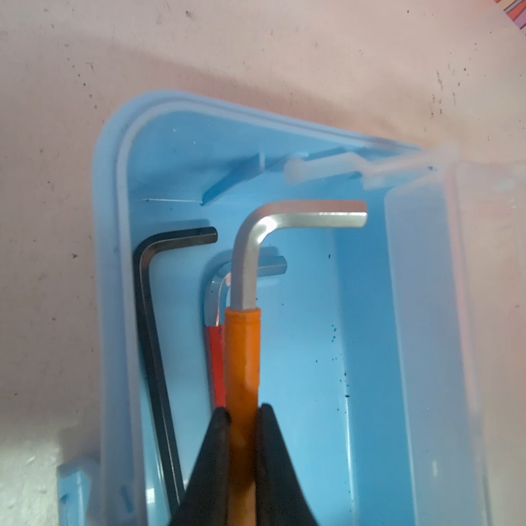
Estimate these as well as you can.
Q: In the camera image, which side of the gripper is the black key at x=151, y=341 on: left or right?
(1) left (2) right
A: (1) left
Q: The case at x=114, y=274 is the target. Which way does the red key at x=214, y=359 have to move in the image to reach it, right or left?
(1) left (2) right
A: (1) left
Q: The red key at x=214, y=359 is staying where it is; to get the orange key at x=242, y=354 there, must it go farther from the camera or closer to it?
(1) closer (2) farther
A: (2) farther
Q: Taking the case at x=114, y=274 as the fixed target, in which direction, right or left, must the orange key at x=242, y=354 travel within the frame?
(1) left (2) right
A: (1) left
